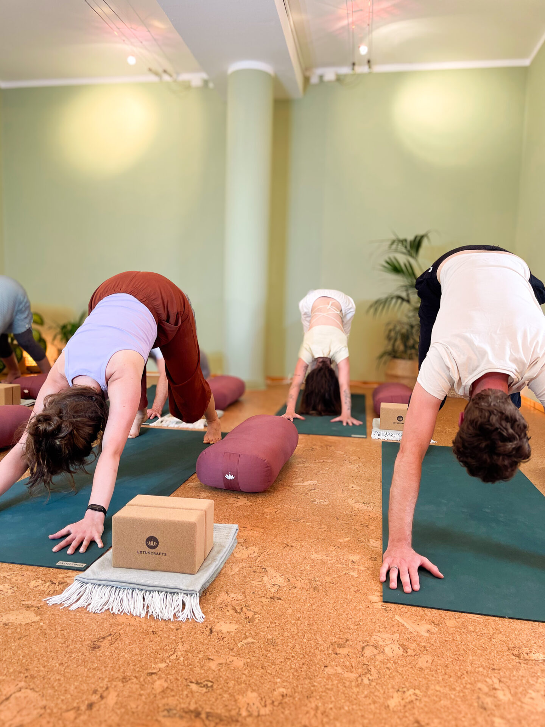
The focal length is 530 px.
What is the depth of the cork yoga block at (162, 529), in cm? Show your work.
Endpoints: (112, 534), (213, 534)
Actual size ~ 29.4 cm
Size in the image = 213 - 112 = 101 px
Distance from the camera = focal length * actual size / size in the image = 530 * 29.4 / 101 = 154.3 cm
